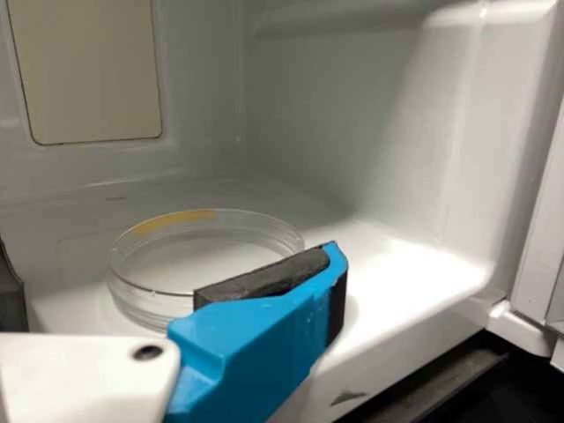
**Question:** Can you estimate how far point (312, 78) is from point (560, 141)? I need it in metres. Reply in plain English.
**Answer:** Around 0.171 meters.

**Question:** Point (312, 78) or point (560, 141): which one is farther away from the camera? Reply in plain English.
**Answer:** Point (312, 78) sits farther back.

**Question:** What depth would a depth sensor at the camera report for point (423, 391)? I need it in metres. Reply in plain English.
**Answer:** Close to 0.189 meters.

**Question:** does point (66, 311) exceed 0.11 meters in distance from the camera
True or false?
**Answer:** True

